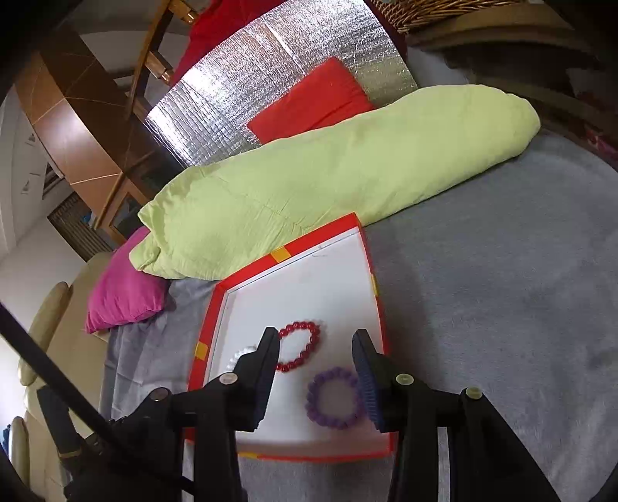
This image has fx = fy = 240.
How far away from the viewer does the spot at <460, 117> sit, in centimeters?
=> 21 cm
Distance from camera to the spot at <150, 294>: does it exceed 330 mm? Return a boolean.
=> true
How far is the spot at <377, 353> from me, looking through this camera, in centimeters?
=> 9 cm
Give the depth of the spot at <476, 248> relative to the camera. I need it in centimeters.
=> 20 cm
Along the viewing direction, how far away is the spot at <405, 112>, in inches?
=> 10 in
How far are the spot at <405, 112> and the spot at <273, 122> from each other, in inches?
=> 23 in
